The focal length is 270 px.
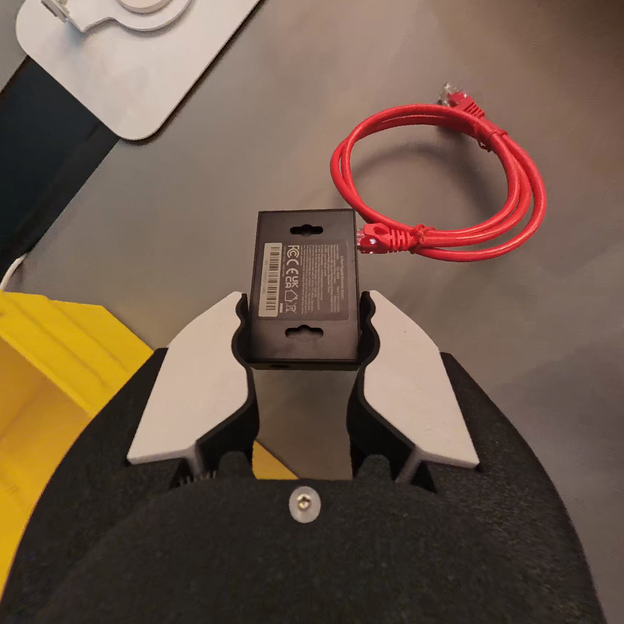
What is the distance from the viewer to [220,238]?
231mm

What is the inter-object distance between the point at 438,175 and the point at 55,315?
0.954 ft

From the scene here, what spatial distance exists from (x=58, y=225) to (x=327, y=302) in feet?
0.889

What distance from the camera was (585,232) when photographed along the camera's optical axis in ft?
0.684

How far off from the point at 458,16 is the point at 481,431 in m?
0.302

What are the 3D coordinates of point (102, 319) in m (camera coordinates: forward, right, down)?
(0.214, -0.167, 0.006)

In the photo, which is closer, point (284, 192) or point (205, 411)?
point (205, 411)

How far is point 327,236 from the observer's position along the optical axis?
0.140 metres

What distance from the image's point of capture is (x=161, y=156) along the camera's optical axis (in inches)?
9.16

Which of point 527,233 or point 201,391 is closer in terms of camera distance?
point 201,391

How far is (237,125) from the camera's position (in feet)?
0.745

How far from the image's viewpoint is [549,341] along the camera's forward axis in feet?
0.696

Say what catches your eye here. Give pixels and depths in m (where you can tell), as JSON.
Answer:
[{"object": "coiled red cord", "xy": [440, 198]}, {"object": "desk", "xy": [194, 198], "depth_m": 0.231}, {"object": "black switch", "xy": [304, 286], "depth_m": 0.131}]

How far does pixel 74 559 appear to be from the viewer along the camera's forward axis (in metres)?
0.045

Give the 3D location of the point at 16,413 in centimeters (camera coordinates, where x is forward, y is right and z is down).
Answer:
(24.2, -26.7, 9.2)

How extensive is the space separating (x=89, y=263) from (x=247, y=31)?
238 mm

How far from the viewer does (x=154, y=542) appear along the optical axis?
0.044m

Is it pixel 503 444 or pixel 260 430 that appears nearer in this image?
pixel 503 444
